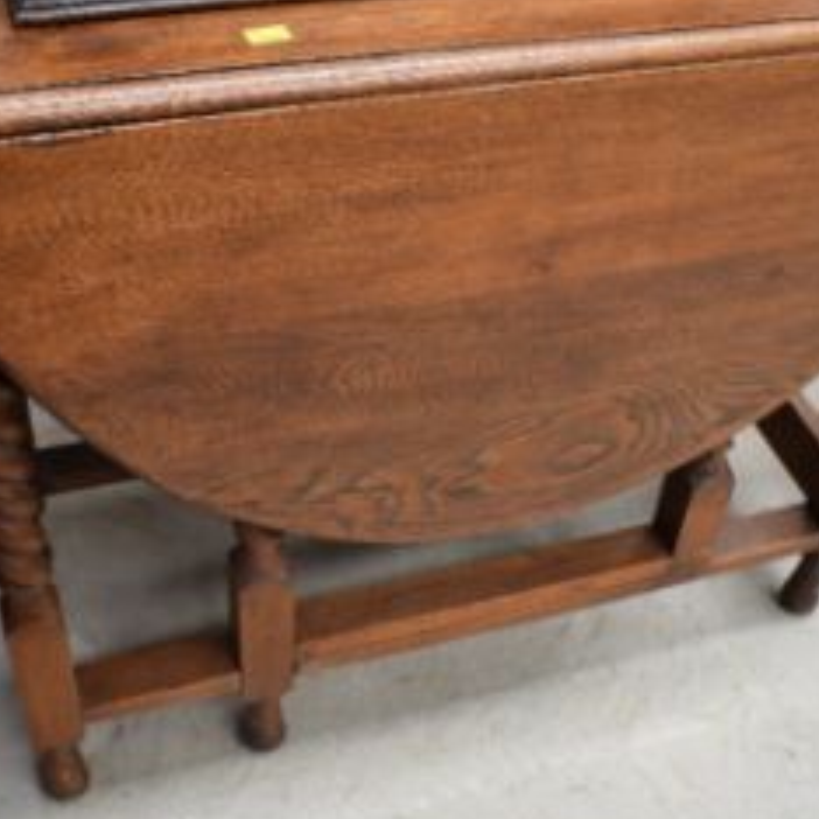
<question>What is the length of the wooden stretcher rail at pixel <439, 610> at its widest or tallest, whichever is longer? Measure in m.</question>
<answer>It's about 0.76 meters long.</answer>
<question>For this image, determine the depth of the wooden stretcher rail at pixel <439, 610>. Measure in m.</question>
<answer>Maybe 1.90 meters.</answer>
